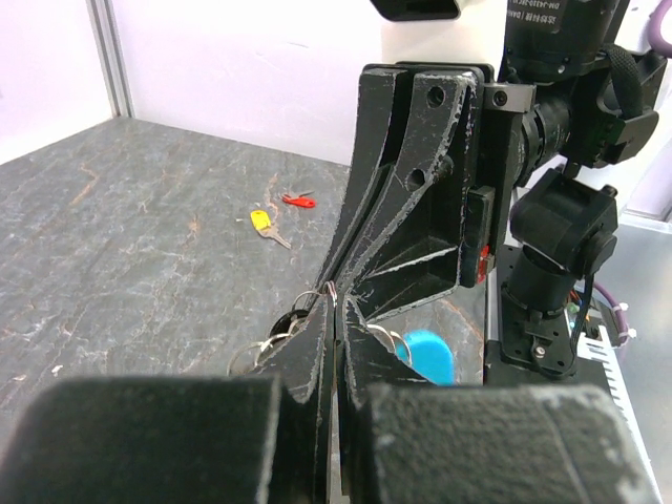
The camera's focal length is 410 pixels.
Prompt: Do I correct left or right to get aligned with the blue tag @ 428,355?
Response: Right, no doubt.

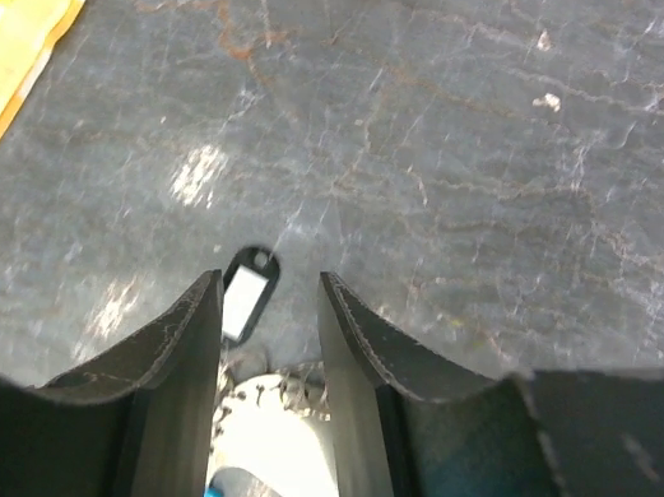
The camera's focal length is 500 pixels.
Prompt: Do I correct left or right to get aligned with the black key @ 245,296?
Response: Left, no doubt.

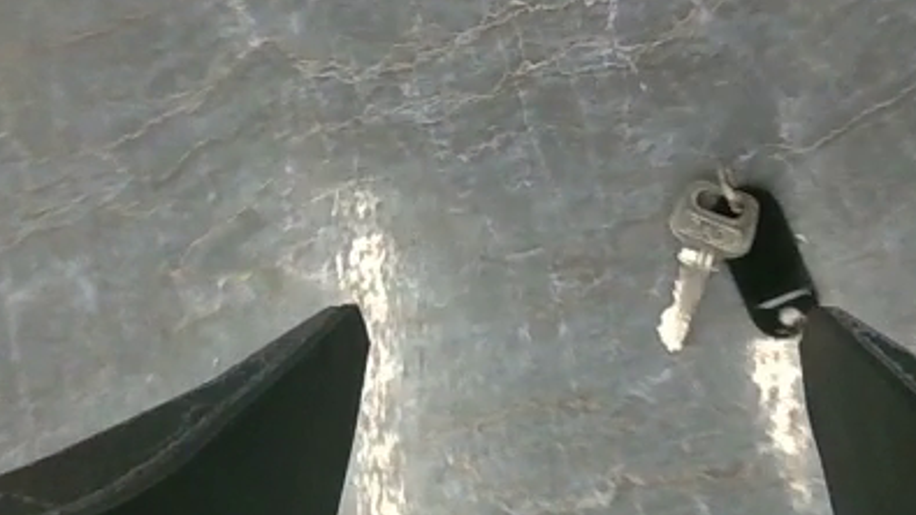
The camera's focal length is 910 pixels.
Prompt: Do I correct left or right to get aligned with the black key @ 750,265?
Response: Right, no doubt.

